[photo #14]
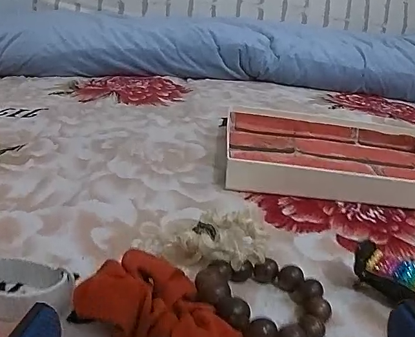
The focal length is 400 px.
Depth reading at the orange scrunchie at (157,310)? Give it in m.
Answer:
0.207 m
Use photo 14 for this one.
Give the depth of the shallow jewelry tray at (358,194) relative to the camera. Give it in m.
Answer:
0.404 m
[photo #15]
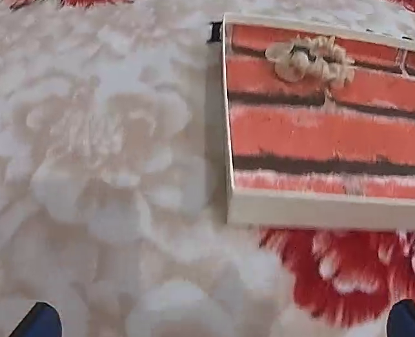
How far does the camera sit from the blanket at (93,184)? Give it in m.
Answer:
0.264 m
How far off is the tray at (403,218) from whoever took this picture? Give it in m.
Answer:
0.238 m
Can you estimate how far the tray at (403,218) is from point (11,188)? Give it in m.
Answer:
0.267 m
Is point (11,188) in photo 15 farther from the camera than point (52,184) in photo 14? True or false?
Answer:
false
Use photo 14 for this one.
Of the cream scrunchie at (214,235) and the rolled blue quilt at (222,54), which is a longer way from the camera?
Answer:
the rolled blue quilt
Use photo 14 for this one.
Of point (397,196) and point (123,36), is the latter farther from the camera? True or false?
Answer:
true
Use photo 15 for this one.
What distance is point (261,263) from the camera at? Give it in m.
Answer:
0.233 m
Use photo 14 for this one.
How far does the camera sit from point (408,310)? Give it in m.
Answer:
0.098 m
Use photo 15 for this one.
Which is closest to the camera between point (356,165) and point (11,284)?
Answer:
point (11,284)
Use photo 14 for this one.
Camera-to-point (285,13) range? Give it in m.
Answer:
1.327 m
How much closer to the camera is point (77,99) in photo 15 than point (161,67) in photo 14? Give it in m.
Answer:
0.629 m
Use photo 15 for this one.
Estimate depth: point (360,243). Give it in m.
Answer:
0.247 m
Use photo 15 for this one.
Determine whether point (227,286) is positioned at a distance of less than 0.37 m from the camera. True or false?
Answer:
true
